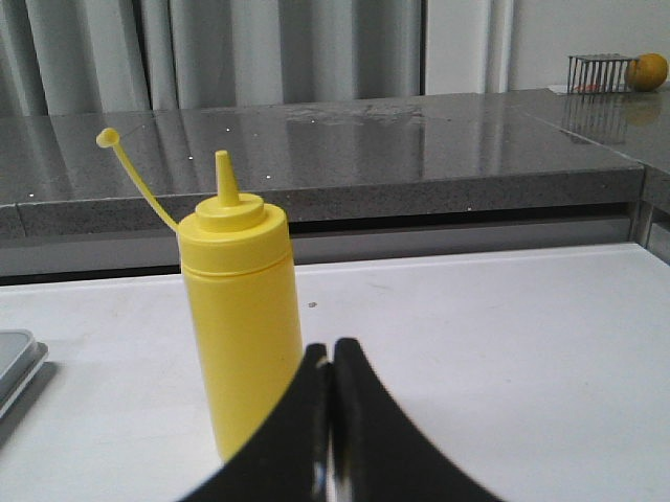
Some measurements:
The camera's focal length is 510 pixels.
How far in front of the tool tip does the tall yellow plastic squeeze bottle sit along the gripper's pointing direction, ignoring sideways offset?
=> ~15.0 cm
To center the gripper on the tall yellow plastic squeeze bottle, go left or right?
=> left
